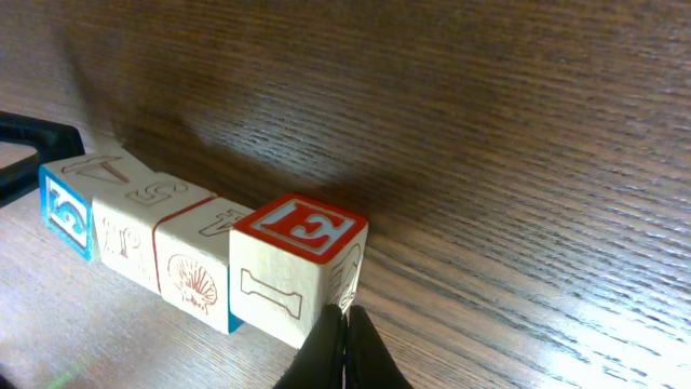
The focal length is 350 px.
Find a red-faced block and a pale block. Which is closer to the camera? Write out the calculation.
Red-faced block: at (298, 239), depth ≈ 9.6 cm
Pale block: at (133, 210), depth ≈ 11.7 cm
Depths: 9.6 < 11.7
Closer to the camera: red-faced block
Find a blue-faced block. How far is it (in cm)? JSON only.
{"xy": [80, 177], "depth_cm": 13.0}
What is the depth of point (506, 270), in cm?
9.7
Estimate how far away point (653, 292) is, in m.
0.083
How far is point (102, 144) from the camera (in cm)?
16.2
